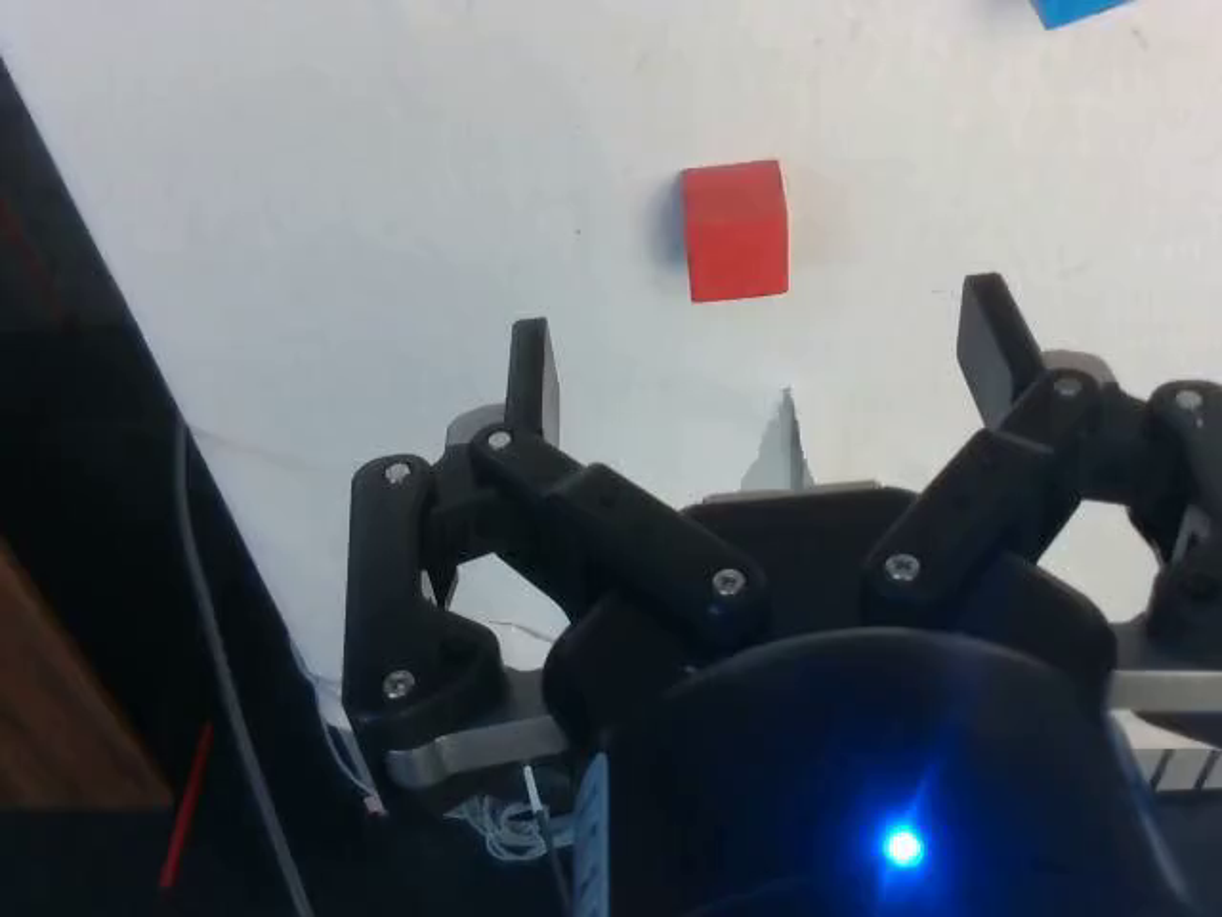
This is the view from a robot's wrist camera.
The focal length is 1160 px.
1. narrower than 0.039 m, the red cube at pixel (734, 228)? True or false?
False
